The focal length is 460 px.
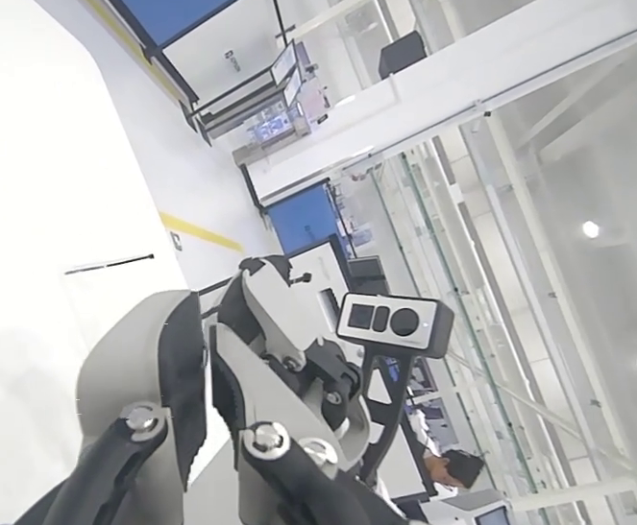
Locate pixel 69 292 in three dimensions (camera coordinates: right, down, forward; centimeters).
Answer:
(-20.2, 2.2, 31.7)

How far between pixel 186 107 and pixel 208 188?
0.72 meters

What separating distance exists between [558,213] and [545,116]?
33.58 inches

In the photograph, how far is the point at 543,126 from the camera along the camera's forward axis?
14.379ft

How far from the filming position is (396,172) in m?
5.33

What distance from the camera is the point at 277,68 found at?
3.42 metres

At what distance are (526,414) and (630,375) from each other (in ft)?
3.50

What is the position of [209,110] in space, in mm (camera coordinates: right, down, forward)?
(-914, -1252, 3674)

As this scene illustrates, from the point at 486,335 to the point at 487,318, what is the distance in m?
0.19

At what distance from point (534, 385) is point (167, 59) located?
4.64 metres

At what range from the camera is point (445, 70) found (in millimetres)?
3437

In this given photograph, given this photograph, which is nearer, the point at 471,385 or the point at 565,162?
the point at 565,162

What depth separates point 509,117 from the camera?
4.68 m

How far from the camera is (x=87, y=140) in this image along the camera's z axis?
461mm

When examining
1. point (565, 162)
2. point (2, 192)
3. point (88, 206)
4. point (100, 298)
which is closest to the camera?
point (2, 192)

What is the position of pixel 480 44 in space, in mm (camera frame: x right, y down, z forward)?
(973, -1369, 3342)

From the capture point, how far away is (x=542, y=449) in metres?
5.01

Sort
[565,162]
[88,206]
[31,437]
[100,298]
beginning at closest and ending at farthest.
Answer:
[31,437]
[100,298]
[88,206]
[565,162]

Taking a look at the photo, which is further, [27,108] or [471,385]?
[471,385]

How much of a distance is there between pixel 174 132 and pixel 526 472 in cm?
494.8

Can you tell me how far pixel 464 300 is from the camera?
522.0 centimetres

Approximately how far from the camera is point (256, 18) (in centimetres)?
314.9

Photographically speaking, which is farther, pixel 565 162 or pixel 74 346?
pixel 565 162
